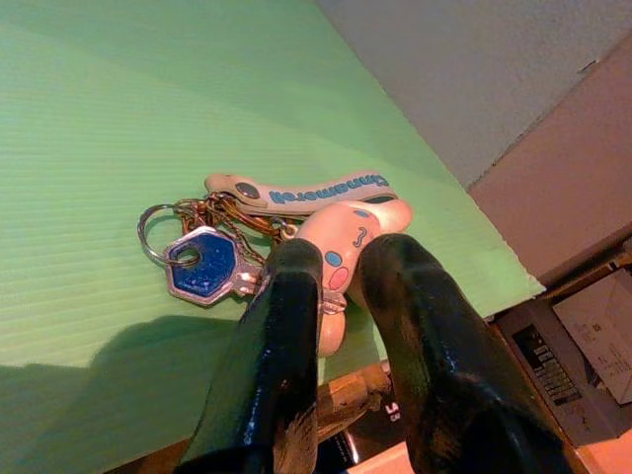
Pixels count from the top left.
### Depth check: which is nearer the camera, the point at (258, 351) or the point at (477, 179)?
point at (258, 351)

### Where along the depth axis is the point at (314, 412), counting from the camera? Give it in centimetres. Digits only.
6.7

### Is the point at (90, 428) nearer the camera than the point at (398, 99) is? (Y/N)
Y

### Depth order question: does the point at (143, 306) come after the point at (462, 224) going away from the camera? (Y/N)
N

